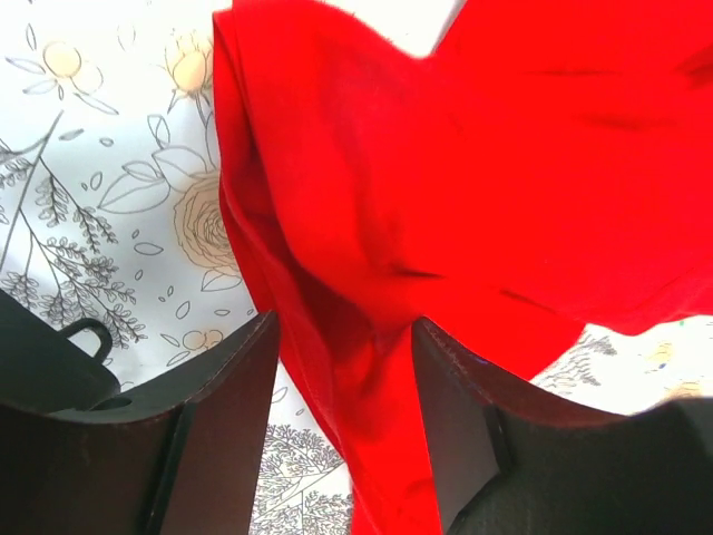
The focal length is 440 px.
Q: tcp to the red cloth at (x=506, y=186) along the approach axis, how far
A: 0.043 m.
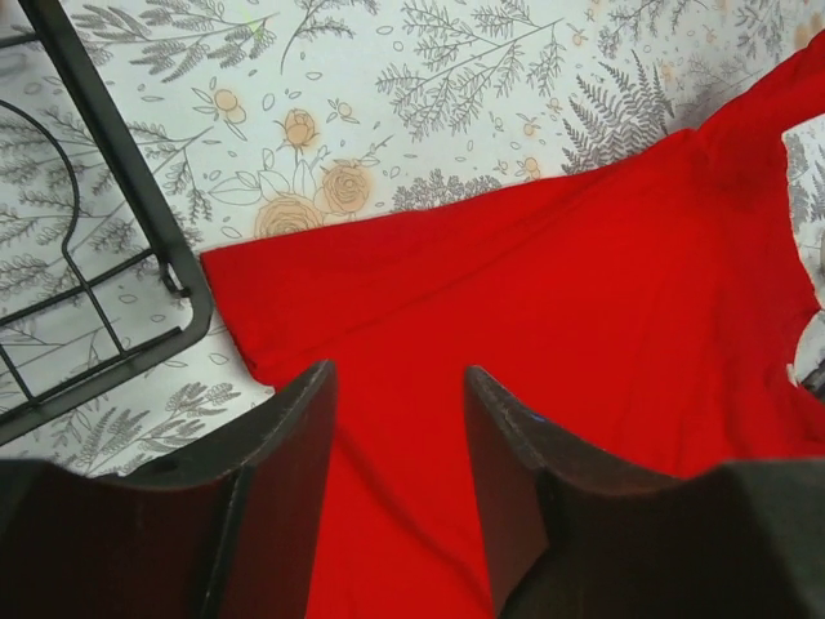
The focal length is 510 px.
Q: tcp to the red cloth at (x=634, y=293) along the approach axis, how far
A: 0.189 m.
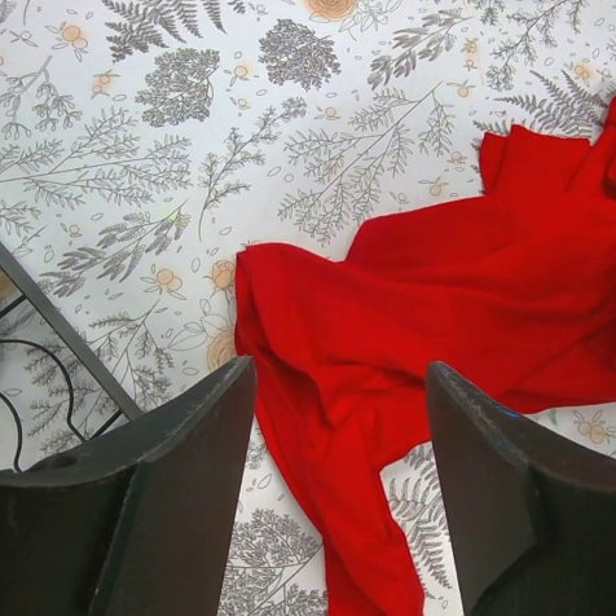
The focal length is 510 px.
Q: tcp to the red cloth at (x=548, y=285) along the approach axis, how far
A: 0.143 m.
